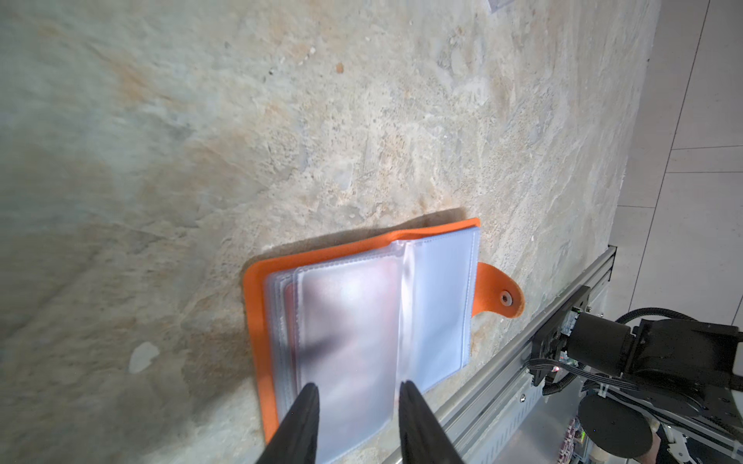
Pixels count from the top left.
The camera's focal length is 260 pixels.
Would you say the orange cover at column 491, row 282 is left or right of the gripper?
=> right
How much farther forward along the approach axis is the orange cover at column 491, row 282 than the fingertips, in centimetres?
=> 9
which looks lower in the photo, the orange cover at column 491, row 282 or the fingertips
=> the fingertips
